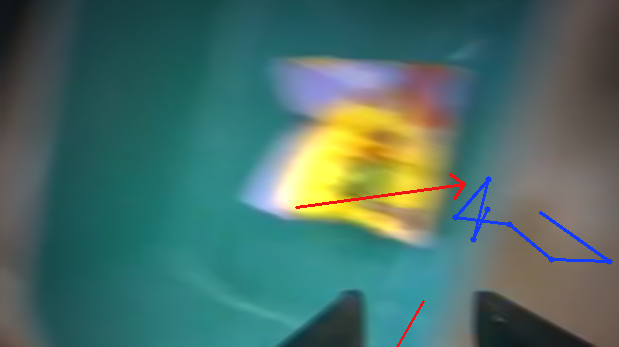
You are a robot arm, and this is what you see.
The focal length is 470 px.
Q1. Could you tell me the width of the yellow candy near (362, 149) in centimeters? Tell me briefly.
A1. About 7.1 cm.

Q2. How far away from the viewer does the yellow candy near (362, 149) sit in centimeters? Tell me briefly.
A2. 18.9 cm.

